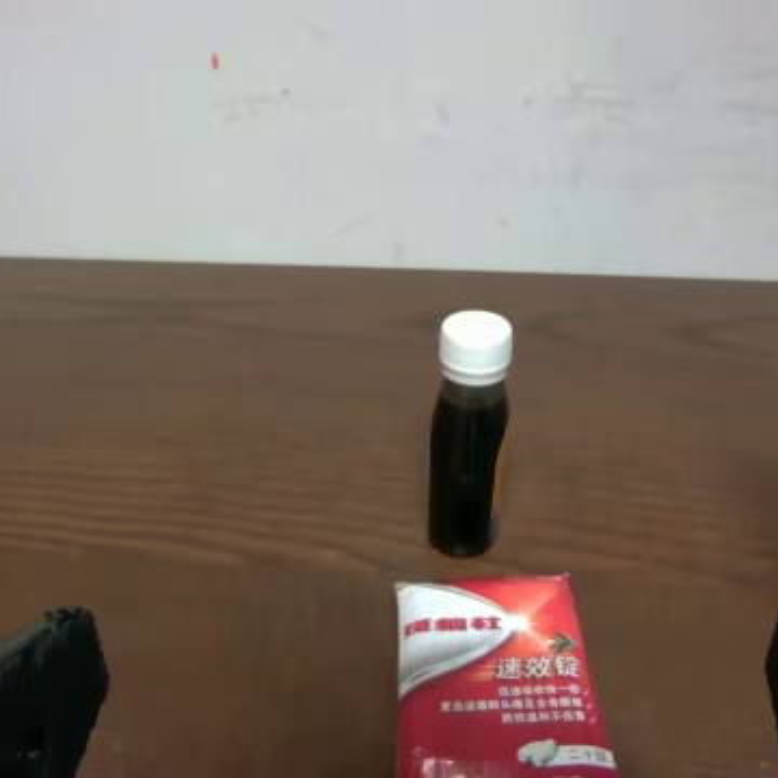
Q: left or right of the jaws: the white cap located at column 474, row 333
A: Looks like right.
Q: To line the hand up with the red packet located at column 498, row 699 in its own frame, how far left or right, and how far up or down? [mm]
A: In the gripper's own frame, pointing the fingers straight at the red packet located at column 498, row 699 calls for a shift of 26 millimetres right and 121 millimetres down.
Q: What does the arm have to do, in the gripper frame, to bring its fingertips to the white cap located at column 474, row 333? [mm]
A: In the end effector's own frame, reaching the white cap located at column 474, row 333 takes a move of 22 millimetres right, 32 millimetres down and 193 millimetres forward.
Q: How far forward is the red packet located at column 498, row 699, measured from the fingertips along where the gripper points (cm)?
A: The red packet located at column 498, row 699 is 9 centimetres ahead.
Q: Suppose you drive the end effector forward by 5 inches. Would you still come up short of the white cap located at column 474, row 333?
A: yes
